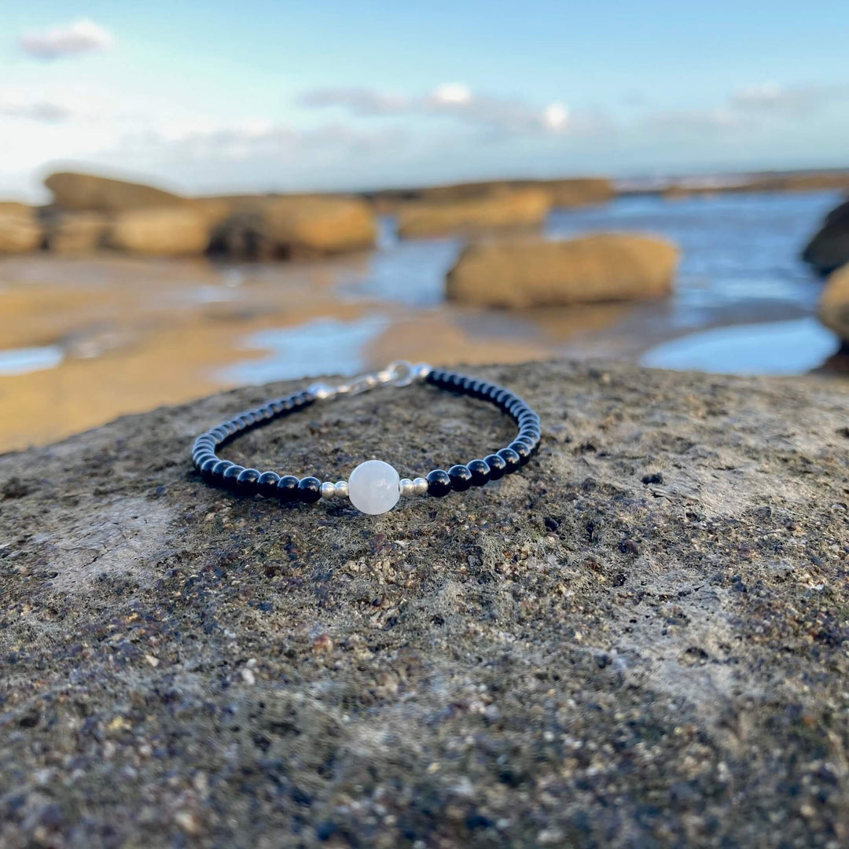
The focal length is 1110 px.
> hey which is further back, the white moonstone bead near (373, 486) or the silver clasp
the silver clasp
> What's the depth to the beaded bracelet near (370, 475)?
approximately 7.0 in
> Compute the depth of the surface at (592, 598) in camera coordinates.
approximately 6.4 in
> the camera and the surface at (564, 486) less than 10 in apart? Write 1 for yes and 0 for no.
1
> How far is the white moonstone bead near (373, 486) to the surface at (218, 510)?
approximately 1.0 in
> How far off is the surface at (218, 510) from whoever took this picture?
approximately 7.2 in
